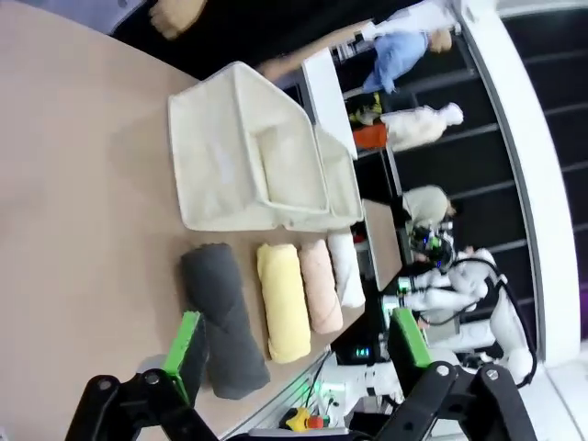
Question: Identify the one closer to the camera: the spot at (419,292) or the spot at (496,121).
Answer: spot at (419,292)

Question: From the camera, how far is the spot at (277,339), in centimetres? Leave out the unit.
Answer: 56.5

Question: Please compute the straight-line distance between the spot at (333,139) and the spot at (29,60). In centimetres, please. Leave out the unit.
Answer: 74.4

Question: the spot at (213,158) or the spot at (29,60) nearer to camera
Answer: spot at (29,60)

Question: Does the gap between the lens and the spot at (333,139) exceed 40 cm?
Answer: Yes

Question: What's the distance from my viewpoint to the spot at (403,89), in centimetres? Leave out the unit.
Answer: 442.9

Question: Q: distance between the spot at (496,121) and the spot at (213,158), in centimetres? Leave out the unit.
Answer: 468.0

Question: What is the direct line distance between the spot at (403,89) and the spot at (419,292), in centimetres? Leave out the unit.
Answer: 347.0

